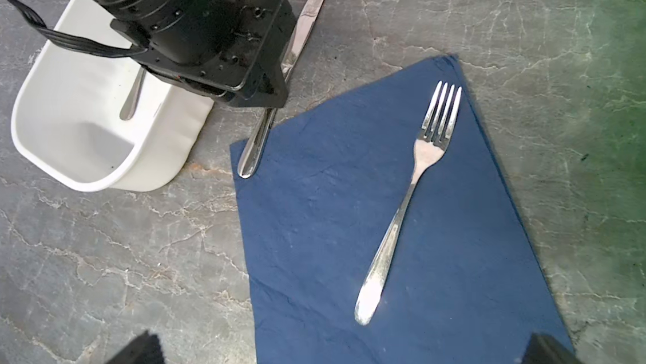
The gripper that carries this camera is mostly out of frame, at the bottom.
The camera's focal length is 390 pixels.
### If I wanted my jaws lined up with the paper napkin at 321,258, how far would I slide sideways? Roughly is fine.
Left: 11 millimeters.

### What's the left-right separation from the fingertips to the white tub at 154,162? Roughly is fine.
Left: 144 millimeters.

### In this image, is the fork at 407,204 less than 400 millimeters from the tips of the fingers?
Yes.

### Is the fingertip distance to the spoon at 133,96 shorter than 200 millimeters?
No.

### How far away from the fingertips is the knife at 308,13? Roughly is fine.
304 millimeters.

### Report the depth value at the white tub at 154,162. Roughly is fine.
304 millimeters.

